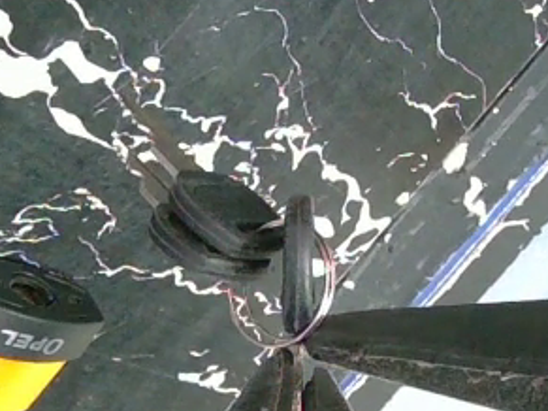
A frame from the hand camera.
[INFO] depth at the spot at (467,212): 0.35 m.
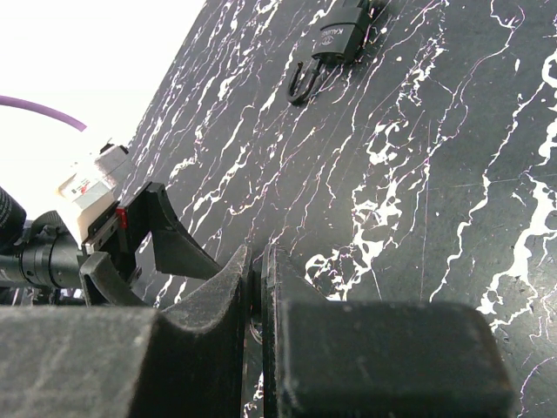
[INFO] depth at the spot at (168,95): 0.66 m.
